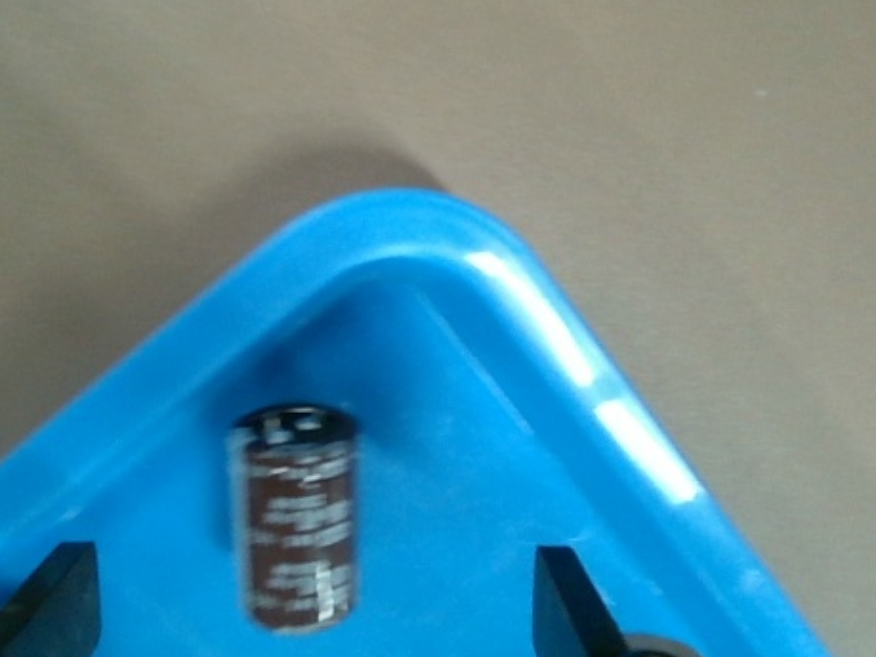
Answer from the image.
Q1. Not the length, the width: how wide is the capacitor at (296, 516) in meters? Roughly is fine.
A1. Around 0.03 m across.

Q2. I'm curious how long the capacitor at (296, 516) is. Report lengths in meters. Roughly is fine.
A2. Somewhere around 0.05 m.

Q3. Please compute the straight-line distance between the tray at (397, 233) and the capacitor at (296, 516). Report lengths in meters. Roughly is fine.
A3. Roughly 0.06 m in a straight line.

